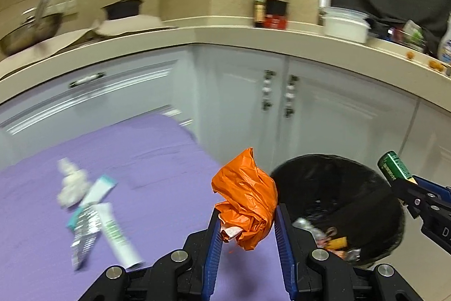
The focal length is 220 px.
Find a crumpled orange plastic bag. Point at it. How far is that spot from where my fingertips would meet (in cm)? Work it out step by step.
Where the fingertips would meet: pixel (249, 217), depth ≈ 13.1 cm
Crumpled orange plastic bag: pixel (246, 198), depth ≈ 12.0 cm
Forward = object depth − fingertip depth = 12.0 − 13.1 = -1.1 cm
Right of the fingertips ≈ -0.2 cm
Down from the fingertips ≈ -1.3 cm
Straight-line distance = √(forward² + right² + down²) = √((-1.1)² + (-0.2)² + (-1.3)²) = 1.7 cm
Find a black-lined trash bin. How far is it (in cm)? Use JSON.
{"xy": [339, 205], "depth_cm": 47.8}
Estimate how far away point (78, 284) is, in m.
0.139
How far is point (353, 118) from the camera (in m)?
0.475
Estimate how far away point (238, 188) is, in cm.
12.6
